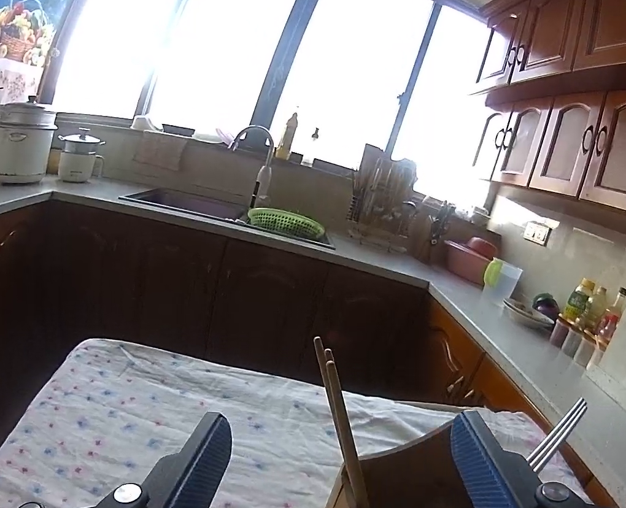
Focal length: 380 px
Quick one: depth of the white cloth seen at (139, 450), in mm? 318 mm
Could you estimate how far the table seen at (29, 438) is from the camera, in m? 0.270 m
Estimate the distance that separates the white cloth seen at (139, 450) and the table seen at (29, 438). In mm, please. 127 mm
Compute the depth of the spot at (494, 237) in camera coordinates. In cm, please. 184.0 cm
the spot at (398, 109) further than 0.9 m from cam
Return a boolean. true
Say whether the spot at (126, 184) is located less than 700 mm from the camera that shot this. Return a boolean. false
